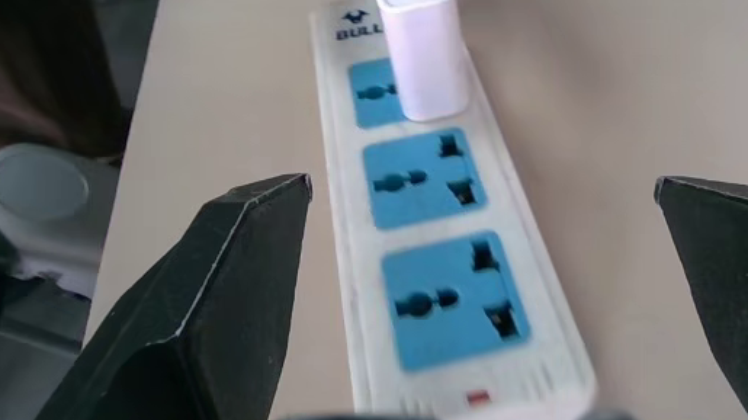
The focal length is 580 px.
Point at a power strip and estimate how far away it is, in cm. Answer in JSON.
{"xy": [464, 337], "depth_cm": 15.0}
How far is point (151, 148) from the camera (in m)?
0.246
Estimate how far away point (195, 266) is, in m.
0.065
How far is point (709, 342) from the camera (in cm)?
8.7
